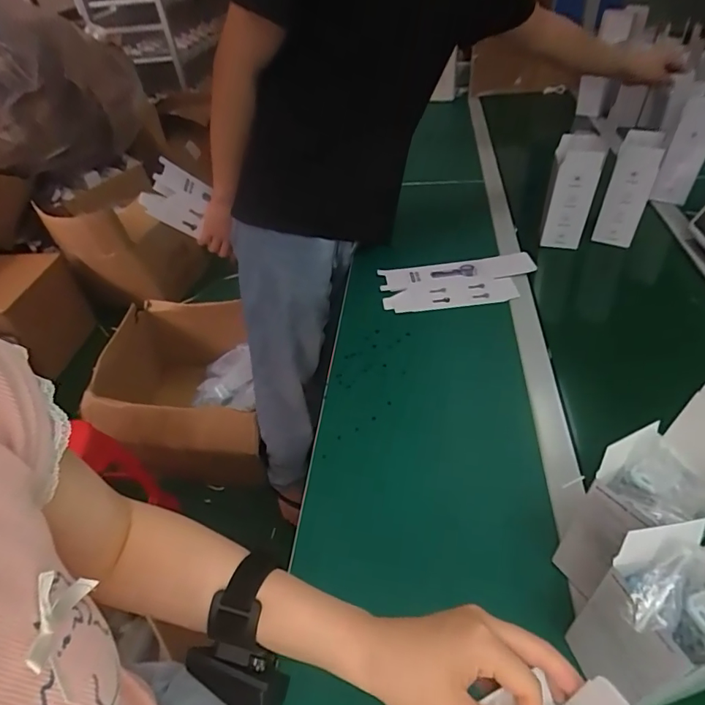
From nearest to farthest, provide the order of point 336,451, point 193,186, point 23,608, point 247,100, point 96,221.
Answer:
point 23,608
point 336,451
point 247,100
point 193,186
point 96,221

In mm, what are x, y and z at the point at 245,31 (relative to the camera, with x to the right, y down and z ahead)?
(-151, -452, 668)

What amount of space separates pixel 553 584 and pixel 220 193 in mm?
851

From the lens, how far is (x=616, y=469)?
405 mm

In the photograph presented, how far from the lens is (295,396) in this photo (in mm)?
1113

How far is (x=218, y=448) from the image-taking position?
1.306 meters

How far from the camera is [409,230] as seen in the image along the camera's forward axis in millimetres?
964

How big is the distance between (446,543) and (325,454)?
0.656ft

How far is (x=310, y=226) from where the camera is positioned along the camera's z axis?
99.7 cm

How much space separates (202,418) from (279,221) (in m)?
0.607

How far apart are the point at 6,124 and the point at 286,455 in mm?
1519

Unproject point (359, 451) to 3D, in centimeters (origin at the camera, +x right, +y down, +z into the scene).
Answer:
(1.0, 13.7, 65.4)

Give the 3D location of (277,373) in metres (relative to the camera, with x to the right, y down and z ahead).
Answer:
(-0.173, 0.048, 1.096)

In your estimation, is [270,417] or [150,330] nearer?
[270,417]

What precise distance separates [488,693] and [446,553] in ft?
1.173

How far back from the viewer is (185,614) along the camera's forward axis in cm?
32.8

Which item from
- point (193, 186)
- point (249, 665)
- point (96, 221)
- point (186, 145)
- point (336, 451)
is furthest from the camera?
point (186, 145)

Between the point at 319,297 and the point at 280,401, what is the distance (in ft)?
1.076

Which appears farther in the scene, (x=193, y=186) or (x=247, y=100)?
(x=193, y=186)

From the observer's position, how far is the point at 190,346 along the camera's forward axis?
171.2 cm

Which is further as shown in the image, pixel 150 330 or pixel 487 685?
pixel 150 330

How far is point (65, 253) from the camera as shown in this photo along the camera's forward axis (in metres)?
1.888

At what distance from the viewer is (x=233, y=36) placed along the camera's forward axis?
68.5cm
